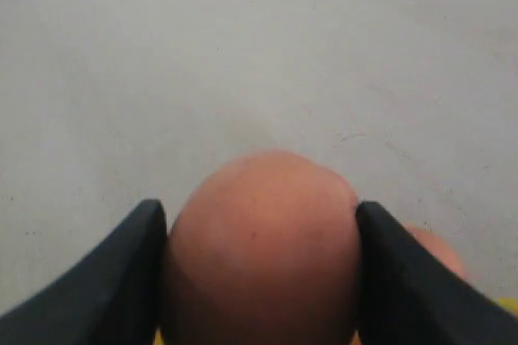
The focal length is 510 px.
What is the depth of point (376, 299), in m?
0.10
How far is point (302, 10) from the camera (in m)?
0.47
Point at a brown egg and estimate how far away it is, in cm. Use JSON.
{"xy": [262, 260], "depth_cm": 8.9}
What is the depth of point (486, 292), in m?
0.23
